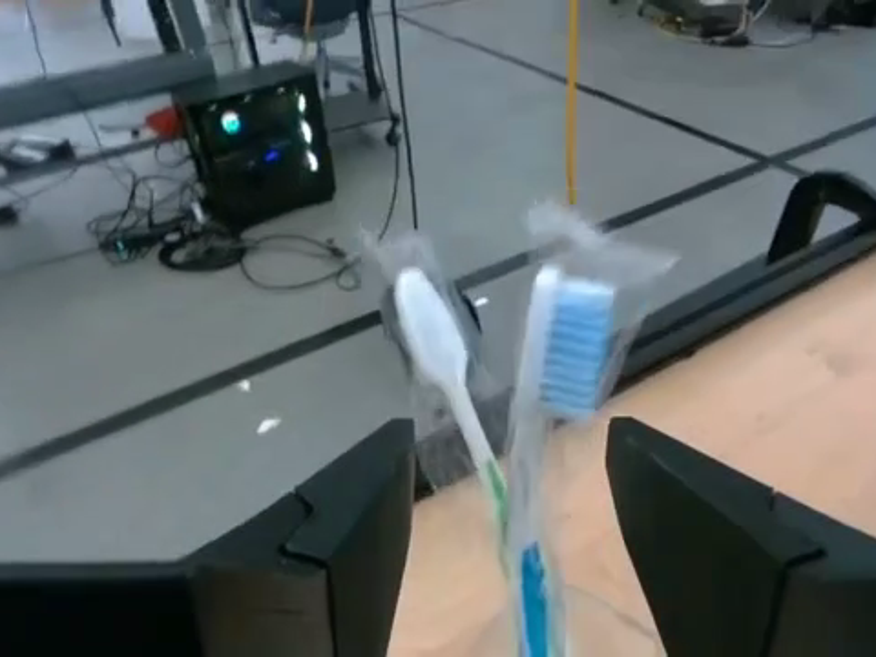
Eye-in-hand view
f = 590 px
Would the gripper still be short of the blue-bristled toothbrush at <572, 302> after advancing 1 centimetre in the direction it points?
yes
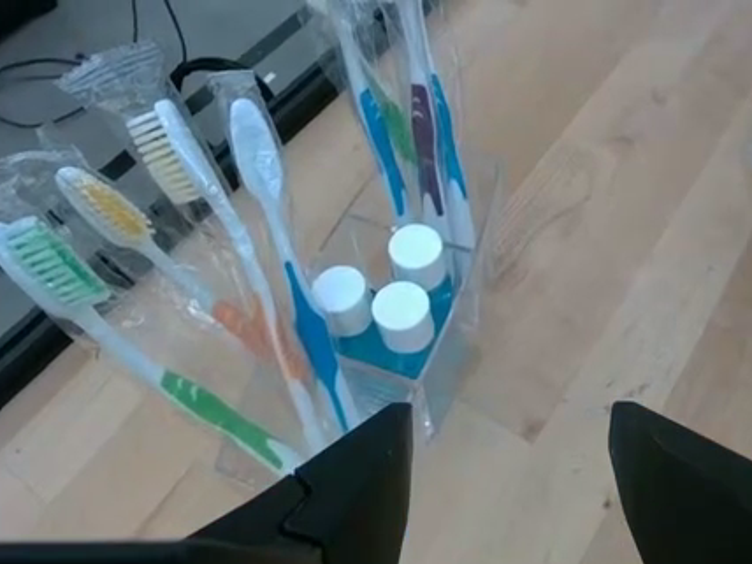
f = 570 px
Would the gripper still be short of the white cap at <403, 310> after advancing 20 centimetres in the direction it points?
no
